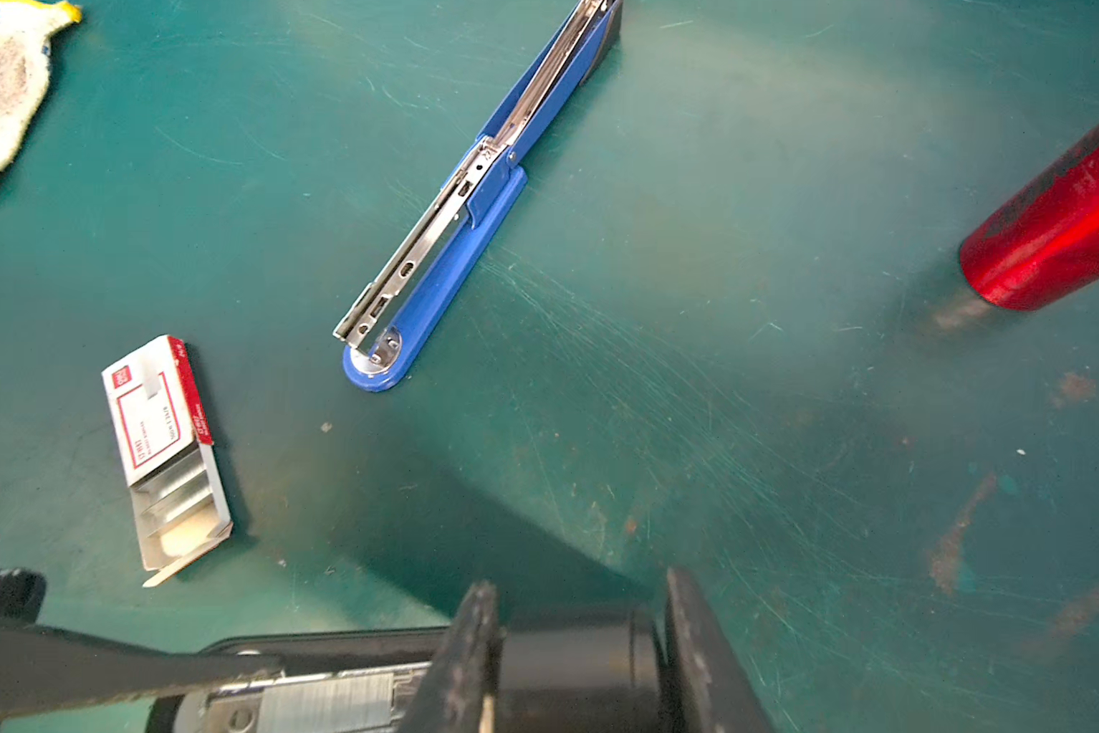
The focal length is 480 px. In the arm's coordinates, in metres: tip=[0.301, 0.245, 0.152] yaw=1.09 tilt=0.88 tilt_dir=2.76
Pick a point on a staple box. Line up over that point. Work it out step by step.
Staple box: at (162, 445)
Going straight down, the gripper lands at: (562, 600)
Gap right in the image ≈ -0.227 m
Gap up in the image ≈ 0.057 m
Image right, in the arm's axes = (cos(yaw), sin(yaw)) = (cos(1.09), sin(1.09)) = (0.462, 0.887)
Image up, in the arm's axes = (-sin(yaw), cos(yaw)) = (-0.887, 0.462)
Move = gap right · image right + gap up · image up = -0.227 · (0.462, 0.887) + 0.057 · (-0.887, 0.462) = (-0.155, -0.175) m
Goal = tip + move = (0.301, 0.245) + (-0.155, -0.175) = (0.146, 0.070) m
Length of the move = √((-0.155)² + (-0.175)²) = 0.234 m
Already lined up (within 0.02 m)? 0.234 ≥ 0.02, so no
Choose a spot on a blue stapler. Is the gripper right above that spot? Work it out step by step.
Blue stapler: at (471, 192)
Going straight down, the gripper lands at: (562, 600)
Gap right in the image ≈ -0.064 m
Gap up in the image ≈ 0.179 m
Image right, in the arm's axes = (cos(yaw), sin(yaw)) = (cos(1.09), sin(1.09)) = (0.462, 0.887)
Image up, in the arm's axes = (-sin(yaw), cos(yaw)) = (-0.887, 0.462)
Move = gap right · image right + gap up · image up = -0.064 · (0.462, 0.887) + 0.179 · (-0.887, 0.462) = (-0.188, 0.026) m
Goal = tip + move = (0.301, 0.245) + (-0.188, 0.026) = (0.113, 0.271) m
Length of the move = √((-0.188)² + 0.026²) = 0.190 m
Lined up (within 0.02 m)? 0.190 ≥ 0.02, so no
